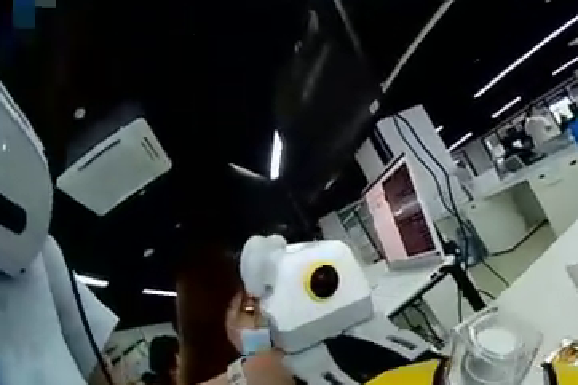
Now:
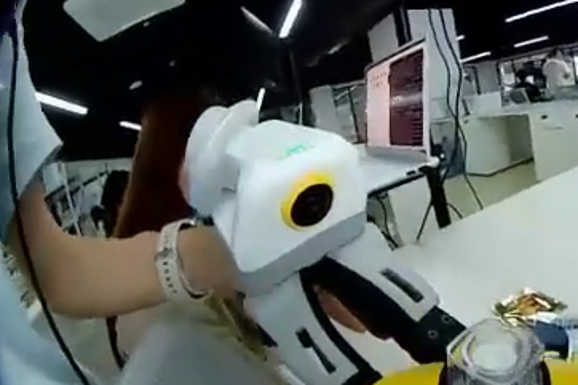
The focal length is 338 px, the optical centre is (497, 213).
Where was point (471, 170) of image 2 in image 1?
[494, 250]
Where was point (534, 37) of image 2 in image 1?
[507, 102]
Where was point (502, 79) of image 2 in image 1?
[492, 153]
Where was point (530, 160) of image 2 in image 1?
[545, 221]
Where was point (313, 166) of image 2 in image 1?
moved
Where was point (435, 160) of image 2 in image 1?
[450, 258]
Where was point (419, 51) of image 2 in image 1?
[402, 166]
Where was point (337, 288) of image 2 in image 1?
moved
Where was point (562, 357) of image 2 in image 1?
out of view
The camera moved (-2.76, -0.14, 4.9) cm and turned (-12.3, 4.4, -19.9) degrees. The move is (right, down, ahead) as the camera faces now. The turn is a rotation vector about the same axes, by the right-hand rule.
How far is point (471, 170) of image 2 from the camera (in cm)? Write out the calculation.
In image 1: (494, 250)
Lens distortion: small
Corrected for the turn = (494, 250) rotated by (12.3, -4.4, 19.9) degrees = (468, 171)
Parallax in x = 468 - 471 = -3 px, too small to triangulate
Depth by eye ≈ 389.4 cm
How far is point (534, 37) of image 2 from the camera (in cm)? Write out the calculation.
In image 1: (507, 102)
Lens distortion: too large to triangulate
Depth by eye ≈ 508.8 cm
